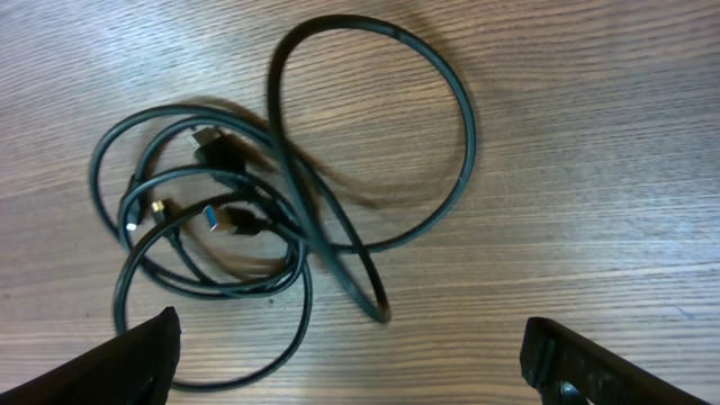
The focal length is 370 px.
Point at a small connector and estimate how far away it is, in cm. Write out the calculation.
Location: (233, 219)
Endpoints: (206, 217), (265, 224)
Size in pixels = sqrt((265 - 206)^2 + (224 - 217)^2) = 59 px
Physical size ≈ 3.6 cm
Depth = focal length * physical size / size in pixels = 370 * 3.6 / 59 = 22.6 cm
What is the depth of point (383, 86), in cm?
19.3
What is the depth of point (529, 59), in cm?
17.6
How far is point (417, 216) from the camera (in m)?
0.23
